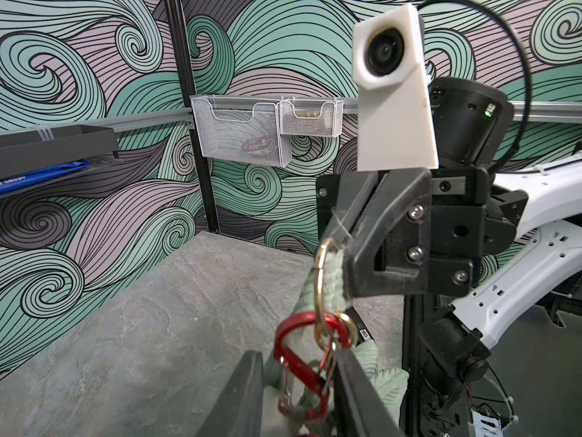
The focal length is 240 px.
the spot at [102, 113] depth value: 585 millimetres
viewer distance to the spot at [538, 57]: 433 millimetres
closer one (the spot at [435, 404], the spot at [70, 274]): the spot at [435, 404]
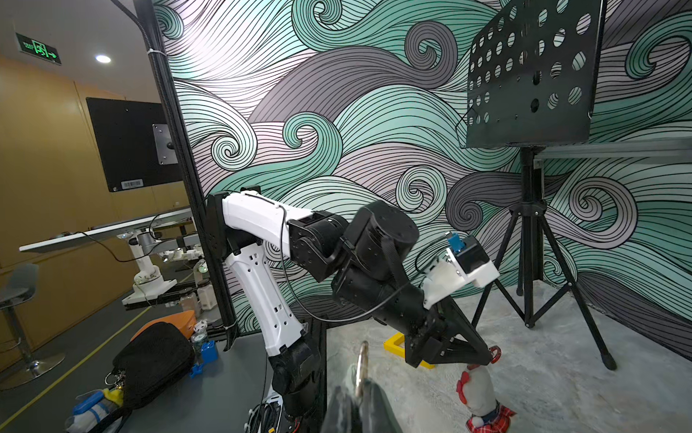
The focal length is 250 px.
the spot at [415, 413] depth value: 453 millimetres
viewer distance to the spot at [230, 307]: 765 millimetres
closer one (the spot at [479, 250], the spot at [407, 189]): the spot at [479, 250]
